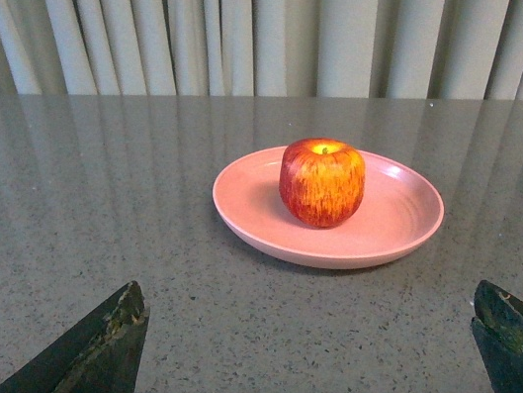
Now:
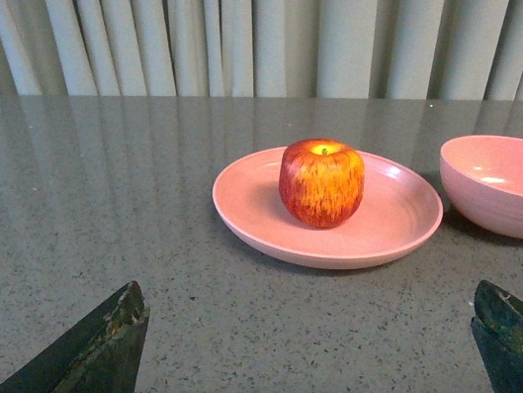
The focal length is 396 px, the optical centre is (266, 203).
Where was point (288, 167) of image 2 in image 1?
[288, 167]
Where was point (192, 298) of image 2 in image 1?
[192, 298]
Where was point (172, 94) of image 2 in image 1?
[172, 93]
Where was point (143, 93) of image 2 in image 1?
[143, 92]
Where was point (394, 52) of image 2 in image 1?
[395, 52]
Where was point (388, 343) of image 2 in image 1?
[388, 344]
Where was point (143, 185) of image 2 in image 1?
[143, 185]
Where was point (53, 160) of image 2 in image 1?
[53, 160]
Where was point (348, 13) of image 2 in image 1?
[348, 12]
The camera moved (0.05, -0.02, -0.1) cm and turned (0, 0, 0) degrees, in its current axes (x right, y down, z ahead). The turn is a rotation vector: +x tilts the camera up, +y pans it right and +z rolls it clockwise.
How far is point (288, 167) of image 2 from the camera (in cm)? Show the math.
Match in image 1: (288, 167)
Lens distortion: small
Without the rotation = (288, 167) rotated by (0, 0, 0) degrees = (288, 167)
Parallax in x = 288 - 288 = 0 px, too small to triangulate
Depth by eye ≈ 31.1 cm
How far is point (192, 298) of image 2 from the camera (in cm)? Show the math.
Match in image 1: (192, 298)
Lens distortion: small
Without the rotation = (192, 298) rotated by (0, 0, 0) degrees = (192, 298)
Parallax in x = 192 - 192 = 0 px, too small to triangulate
Depth by eye ≈ 26.6 cm
